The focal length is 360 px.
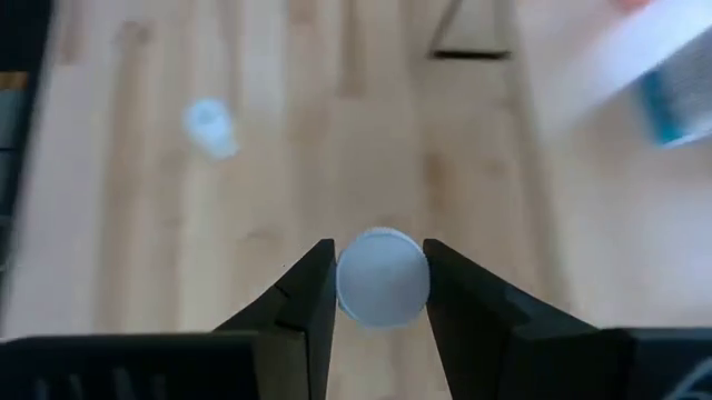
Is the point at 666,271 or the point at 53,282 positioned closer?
the point at 53,282

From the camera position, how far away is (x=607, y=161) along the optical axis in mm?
381

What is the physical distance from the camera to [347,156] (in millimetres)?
357

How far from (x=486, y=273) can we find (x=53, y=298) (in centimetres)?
35.8

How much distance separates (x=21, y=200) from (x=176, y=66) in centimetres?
18.3

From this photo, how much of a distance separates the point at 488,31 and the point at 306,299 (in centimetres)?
43.8

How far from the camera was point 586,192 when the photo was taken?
14.50 inches

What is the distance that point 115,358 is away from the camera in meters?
0.035

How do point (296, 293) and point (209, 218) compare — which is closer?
point (296, 293)

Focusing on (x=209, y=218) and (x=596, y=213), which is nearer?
(x=209, y=218)

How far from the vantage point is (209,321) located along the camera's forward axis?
0.304 meters

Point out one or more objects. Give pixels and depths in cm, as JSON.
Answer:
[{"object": "round cap", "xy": [382, 277], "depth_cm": 9.9}]

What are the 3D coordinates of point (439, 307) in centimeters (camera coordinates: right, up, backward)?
(2.1, -2.7, -9.1)

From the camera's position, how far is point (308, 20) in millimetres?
399

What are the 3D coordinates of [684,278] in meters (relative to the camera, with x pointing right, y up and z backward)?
(0.320, -0.078, -0.349)

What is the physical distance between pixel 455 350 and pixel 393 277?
0.081ft

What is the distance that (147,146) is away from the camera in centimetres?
34.2

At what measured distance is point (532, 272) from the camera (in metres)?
0.339
